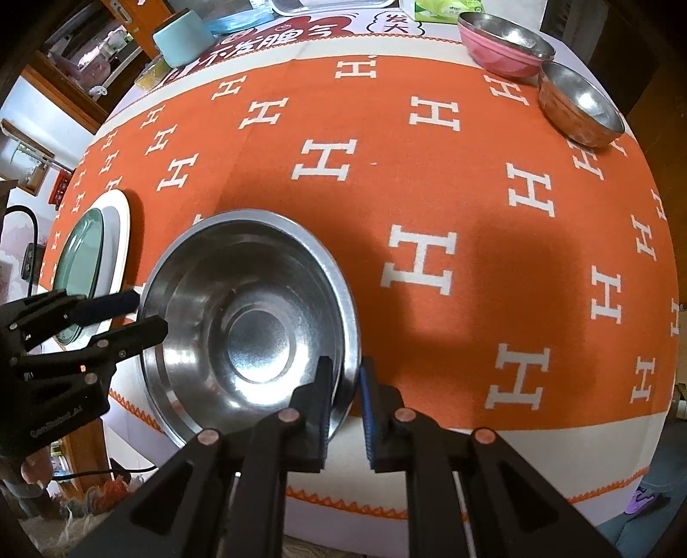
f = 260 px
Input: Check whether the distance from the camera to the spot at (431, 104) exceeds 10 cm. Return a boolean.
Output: True
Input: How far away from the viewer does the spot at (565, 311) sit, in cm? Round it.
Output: 14 cm.
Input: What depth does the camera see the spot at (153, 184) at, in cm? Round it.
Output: 23 cm.
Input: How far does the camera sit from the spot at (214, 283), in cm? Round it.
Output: 17 cm.
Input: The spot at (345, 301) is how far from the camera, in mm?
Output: 118 mm.
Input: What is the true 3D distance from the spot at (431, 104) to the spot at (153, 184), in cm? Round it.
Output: 32 cm.
